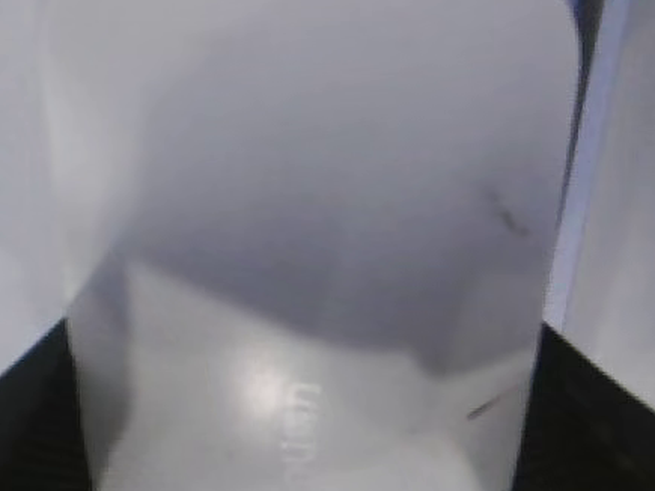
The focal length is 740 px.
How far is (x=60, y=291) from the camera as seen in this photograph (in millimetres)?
138

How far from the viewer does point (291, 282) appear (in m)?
0.090

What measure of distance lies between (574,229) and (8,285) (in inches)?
4.24

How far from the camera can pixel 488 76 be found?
0.268 feet

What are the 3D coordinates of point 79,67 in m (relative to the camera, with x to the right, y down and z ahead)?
(-0.028, -0.020, 0.081)

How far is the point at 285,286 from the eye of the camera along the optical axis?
0.090 metres

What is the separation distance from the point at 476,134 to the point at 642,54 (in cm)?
6.5

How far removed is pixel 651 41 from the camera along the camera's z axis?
131mm

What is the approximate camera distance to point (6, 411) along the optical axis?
0.085 metres

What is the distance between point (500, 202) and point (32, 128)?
0.266ft

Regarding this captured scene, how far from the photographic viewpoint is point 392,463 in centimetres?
10.2

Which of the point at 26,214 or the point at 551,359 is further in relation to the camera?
the point at 26,214

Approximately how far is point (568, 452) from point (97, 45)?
0.233 feet

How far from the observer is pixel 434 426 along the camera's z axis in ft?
0.327

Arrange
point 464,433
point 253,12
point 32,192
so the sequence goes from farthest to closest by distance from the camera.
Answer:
point 32,192, point 464,433, point 253,12

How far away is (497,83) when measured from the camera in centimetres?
8.2

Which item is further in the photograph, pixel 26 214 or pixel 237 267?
pixel 26 214

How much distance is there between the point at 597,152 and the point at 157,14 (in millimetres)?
91

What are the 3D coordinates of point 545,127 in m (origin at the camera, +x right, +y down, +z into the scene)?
(0.025, -0.013, 0.084)

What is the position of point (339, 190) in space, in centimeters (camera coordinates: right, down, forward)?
(0.1, -0.6, 8.6)

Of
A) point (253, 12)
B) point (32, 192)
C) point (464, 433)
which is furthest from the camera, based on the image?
point (32, 192)

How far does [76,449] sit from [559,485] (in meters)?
0.061
